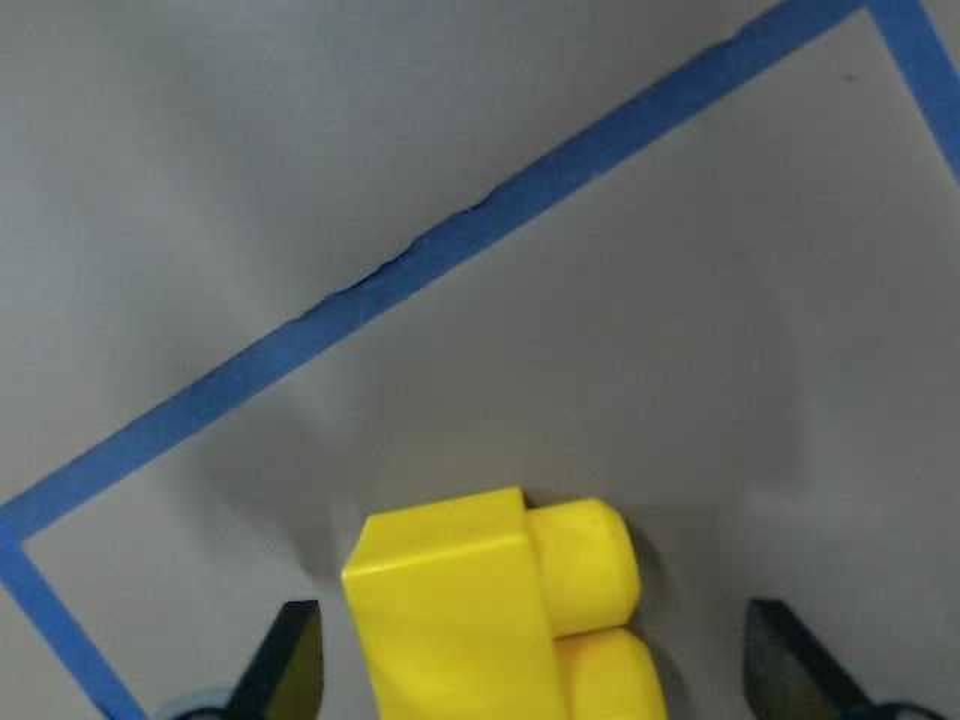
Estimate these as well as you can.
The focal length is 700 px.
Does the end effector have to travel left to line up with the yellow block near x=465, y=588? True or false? true
